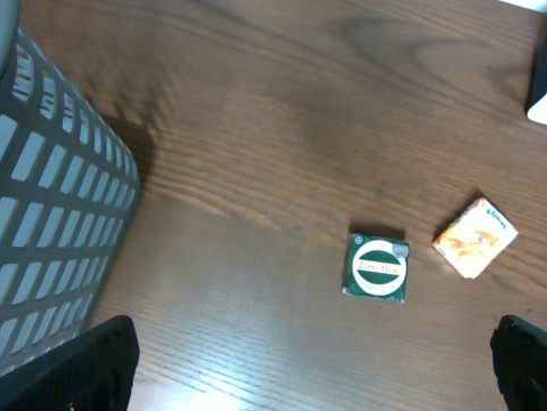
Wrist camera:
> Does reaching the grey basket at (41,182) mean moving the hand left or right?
left
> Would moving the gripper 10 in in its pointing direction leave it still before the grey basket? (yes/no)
no
